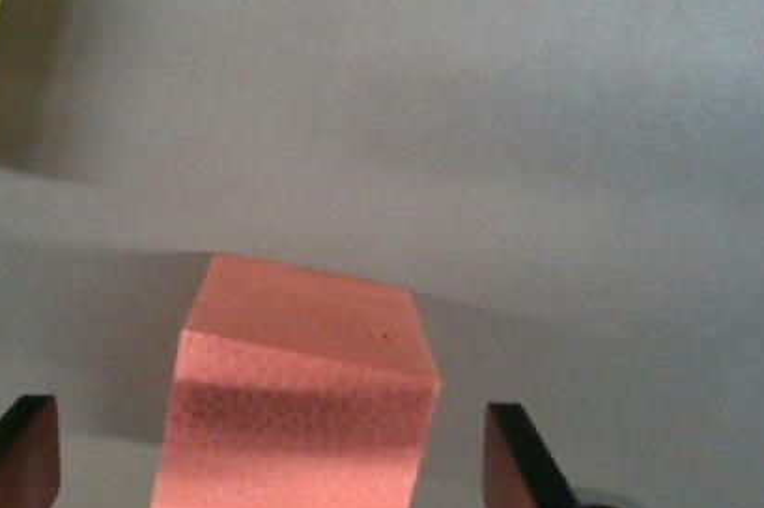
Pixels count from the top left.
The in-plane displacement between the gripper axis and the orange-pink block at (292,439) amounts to 0.5 cm right and 0.1 cm up.
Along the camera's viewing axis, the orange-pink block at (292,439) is 16.3 cm out.
